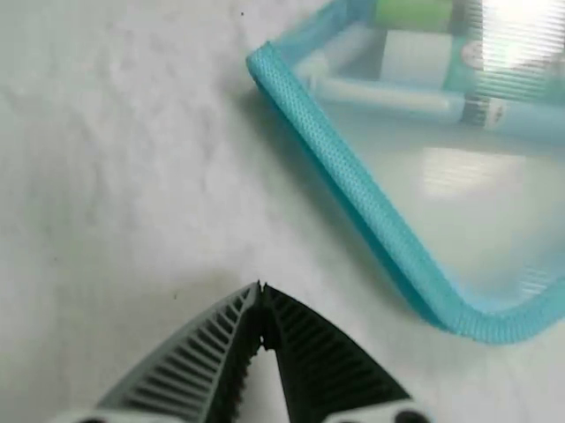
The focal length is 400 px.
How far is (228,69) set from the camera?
0.17 meters

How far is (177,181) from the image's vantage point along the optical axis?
0.16 metres

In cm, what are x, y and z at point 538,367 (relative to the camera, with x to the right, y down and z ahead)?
(8.5, 5.2, 13.2)

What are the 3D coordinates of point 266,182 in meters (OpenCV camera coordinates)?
(-0.006, -0.011, 0.154)

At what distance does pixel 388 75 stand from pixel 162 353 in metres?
0.13

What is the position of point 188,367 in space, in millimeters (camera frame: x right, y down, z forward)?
(-22, 36, 93)

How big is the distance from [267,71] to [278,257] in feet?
0.23

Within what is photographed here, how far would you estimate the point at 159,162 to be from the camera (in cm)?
16.5

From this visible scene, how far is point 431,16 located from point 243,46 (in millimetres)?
77

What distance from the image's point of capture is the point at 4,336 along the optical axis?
0.516 ft

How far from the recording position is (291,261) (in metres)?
0.15

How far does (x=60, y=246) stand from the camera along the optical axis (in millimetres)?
164

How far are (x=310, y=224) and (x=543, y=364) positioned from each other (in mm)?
91

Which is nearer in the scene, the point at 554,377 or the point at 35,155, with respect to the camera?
the point at 554,377

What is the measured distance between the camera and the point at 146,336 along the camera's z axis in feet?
0.50

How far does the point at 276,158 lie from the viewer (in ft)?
0.51

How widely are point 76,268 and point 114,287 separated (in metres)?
0.02

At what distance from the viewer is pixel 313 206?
0.15 m

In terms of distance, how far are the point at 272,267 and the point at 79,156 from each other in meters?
0.10
